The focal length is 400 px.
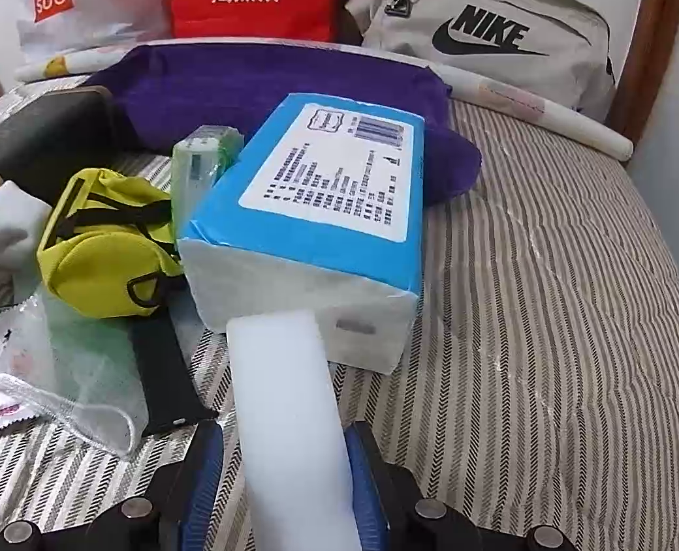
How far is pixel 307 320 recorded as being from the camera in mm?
130

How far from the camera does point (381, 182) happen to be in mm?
171

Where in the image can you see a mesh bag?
(66,381)

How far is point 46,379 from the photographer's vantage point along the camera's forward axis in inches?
5.44

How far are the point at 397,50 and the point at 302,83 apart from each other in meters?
0.139

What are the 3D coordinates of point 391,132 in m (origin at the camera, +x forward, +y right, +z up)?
(0.210, 0.030, 0.079)

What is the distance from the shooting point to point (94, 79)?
32.7cm

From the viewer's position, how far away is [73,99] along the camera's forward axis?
0.749 ft

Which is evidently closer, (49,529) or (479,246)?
(49,529)

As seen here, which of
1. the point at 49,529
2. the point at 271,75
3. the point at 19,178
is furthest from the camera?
the point at 271,75

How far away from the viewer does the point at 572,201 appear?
12.74 inches

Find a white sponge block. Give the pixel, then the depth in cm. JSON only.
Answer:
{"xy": [294, 446], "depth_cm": 10.5}

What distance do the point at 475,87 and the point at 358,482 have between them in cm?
45.0

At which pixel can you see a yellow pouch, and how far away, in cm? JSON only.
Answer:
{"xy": [106, 250], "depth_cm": 14.5}

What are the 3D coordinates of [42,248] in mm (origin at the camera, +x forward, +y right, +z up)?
(143, -129, 16)

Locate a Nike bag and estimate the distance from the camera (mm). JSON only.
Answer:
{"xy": [484, 29], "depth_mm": 398}

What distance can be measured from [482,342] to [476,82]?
350 mm

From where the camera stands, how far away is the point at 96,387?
0.147 m

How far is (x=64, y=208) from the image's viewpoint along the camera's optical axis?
0.560 feet

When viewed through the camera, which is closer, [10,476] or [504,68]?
[10,476]

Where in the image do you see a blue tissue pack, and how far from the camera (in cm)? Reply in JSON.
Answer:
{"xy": [321, 206], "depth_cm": 15.2}

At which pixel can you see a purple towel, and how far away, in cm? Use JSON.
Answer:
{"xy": [263, 88], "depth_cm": 37.9}

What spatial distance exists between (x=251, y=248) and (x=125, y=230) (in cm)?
8.6
